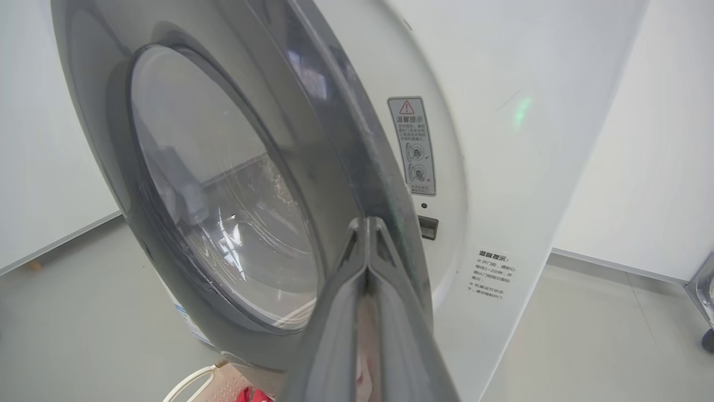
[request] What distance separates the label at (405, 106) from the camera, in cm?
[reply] 21.2 centimetres
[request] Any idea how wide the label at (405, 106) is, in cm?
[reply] 2.5 centimetres
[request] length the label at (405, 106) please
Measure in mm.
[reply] 80 millimetres
